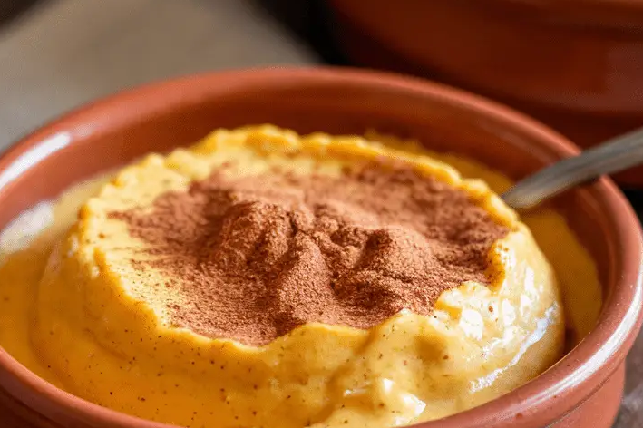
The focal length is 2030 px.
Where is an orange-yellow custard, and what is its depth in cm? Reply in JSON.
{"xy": [249, 322], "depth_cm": 35.7}
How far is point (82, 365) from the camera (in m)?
0.359
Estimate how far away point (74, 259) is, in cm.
37.2
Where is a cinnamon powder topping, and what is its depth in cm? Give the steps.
Location: (312, 248)
Edges: (139, 265), (508, 228)
Size in pixels = √((508 - 139)² + (265 - 228)²) = 371 px
Real size ≈ 6.8 cm
Distance = focal length · real size / size in pixels = 2030 · 6.8 / 371 = 37.2 cm
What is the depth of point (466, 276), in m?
0.370
